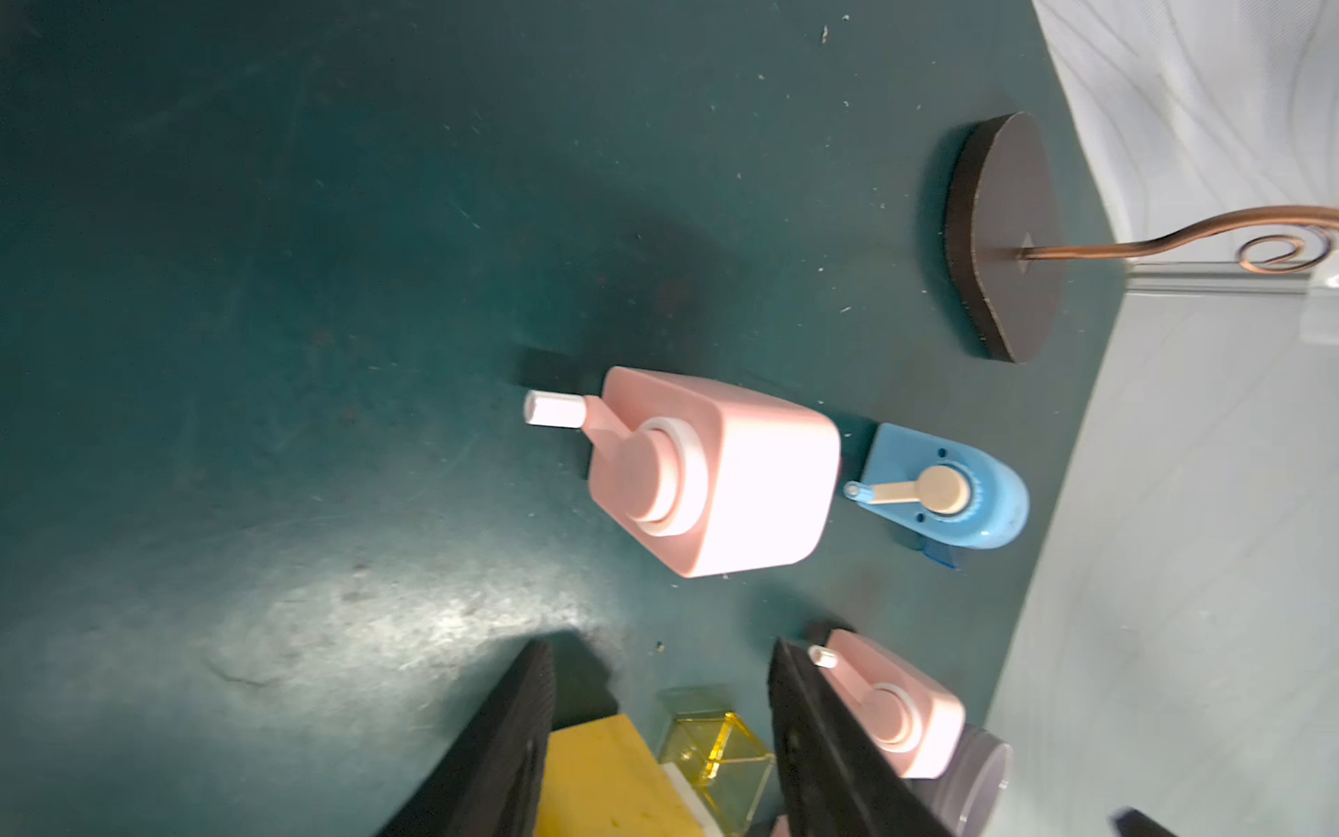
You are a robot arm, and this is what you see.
Do you know how wide the light-blue plastic pencil sharpener at (932, 483) is, in mm? Digits only.
56
Estimate the distance from the camera to the light-blue plastic pencil sharpener at (932, 483). I need it in mm. Digits only.
277
